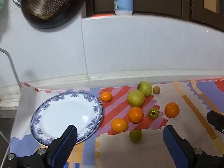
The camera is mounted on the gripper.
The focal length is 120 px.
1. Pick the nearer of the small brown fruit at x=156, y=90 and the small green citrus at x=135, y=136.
The small green citrus
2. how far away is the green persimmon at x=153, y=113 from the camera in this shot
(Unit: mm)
294 millimetres
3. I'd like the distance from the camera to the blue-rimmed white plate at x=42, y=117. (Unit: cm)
30.5 centimetres
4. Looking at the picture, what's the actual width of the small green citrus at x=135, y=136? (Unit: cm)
2.9 centimetres
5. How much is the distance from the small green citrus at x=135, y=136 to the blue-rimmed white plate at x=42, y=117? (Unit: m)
0.273 metres
